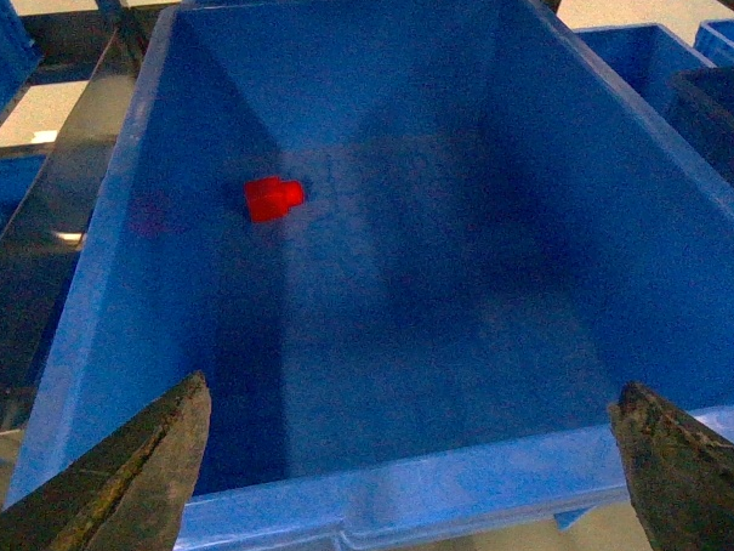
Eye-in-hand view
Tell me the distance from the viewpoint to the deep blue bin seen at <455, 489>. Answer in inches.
6.4 inches.
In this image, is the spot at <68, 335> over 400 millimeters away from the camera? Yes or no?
No.
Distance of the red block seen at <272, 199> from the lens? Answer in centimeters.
50.1 centimeters.
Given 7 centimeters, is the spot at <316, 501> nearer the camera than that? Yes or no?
No.
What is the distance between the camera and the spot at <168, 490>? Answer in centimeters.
8.1 centimeters.
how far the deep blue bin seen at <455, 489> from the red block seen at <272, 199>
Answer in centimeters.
39.1 centimeters.
